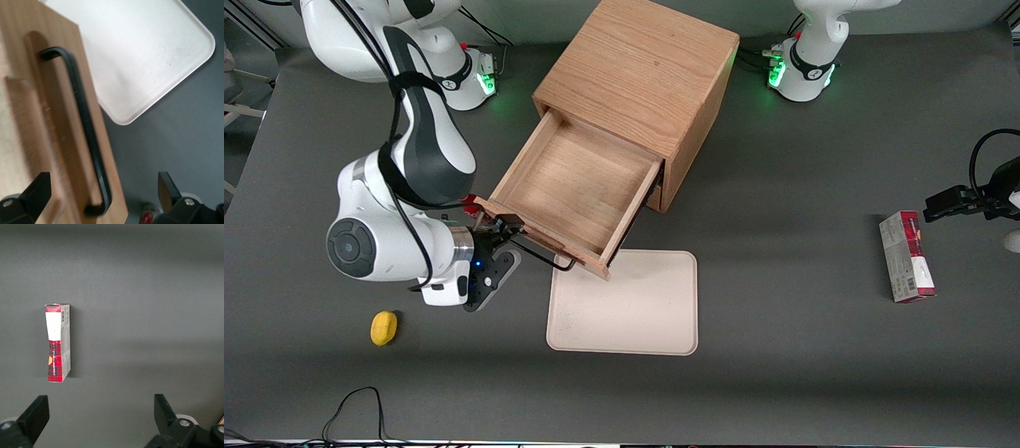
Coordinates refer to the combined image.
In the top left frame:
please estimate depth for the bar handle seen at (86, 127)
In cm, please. About 17.3cm.
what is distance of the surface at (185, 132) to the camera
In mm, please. About 397mm.
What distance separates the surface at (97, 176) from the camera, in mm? About 176mm.
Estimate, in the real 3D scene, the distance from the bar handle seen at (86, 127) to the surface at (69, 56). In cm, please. About 6.9cm.
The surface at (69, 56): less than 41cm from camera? Yes.
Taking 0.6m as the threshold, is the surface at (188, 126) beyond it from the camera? No.
